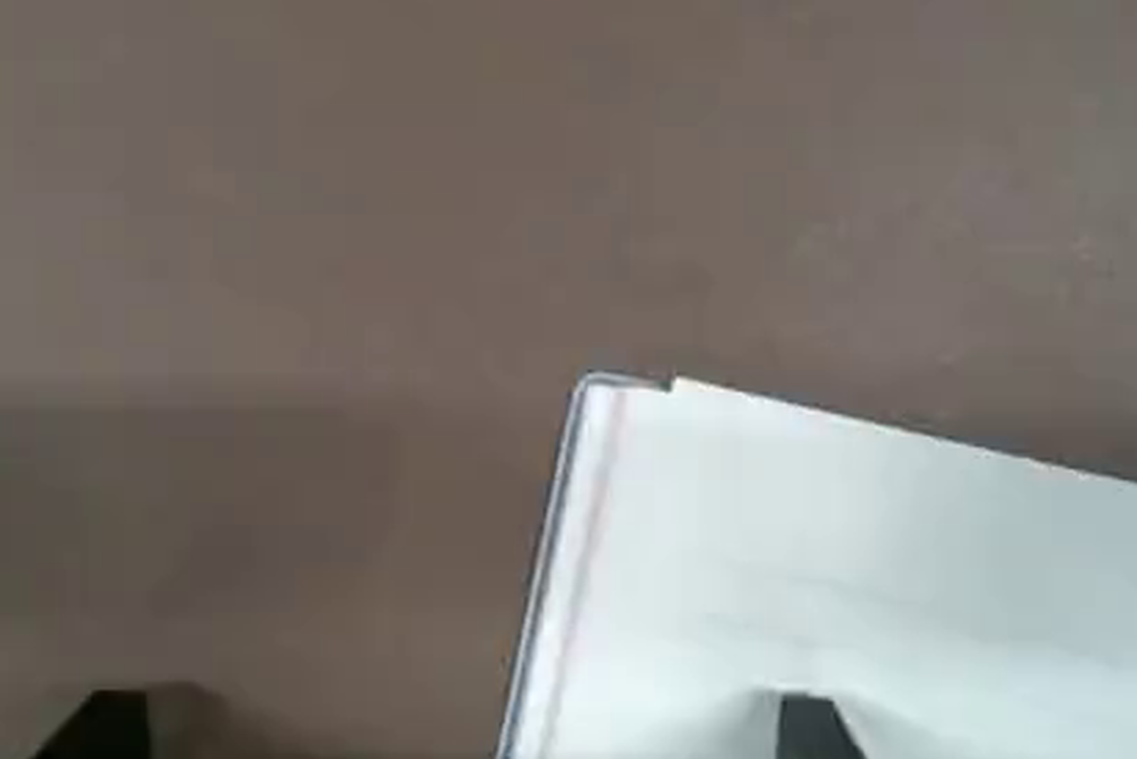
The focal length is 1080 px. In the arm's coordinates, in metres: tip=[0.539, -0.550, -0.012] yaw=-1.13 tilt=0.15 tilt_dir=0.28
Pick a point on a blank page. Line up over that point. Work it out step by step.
Blank page: at (1113, 677)
Going straight down, the gripper lands at: (469, 710)
Offset right in the image: about 0.086 m
Offset up in the image: about 0.008 m
Image right, in the arm's axes = (cos(yaw), sin(yaw)) = (cos(-1.13), sin(-1.13)) = (0.427, -0.904)
Image up, in the arm's axes = (-sin(yaw), cos(yaw)) = (0.904, 0.427)
Move = offset right * image right + offset up * image up = 0.086 * (0.427, -0.904) + 0.008 * (0.904, 0.427) = (0.044, -0.074) m
New position = tip + move = (0.539, -0.550) + (0.044, -0.074) = (0.583, -0.624) m
Length of the move = sqrt(0.044^2 + (-0.074)^2) = 0.086 m
Lined up before moving (within 0.02 m)? 0.086 >= 0.02, so no
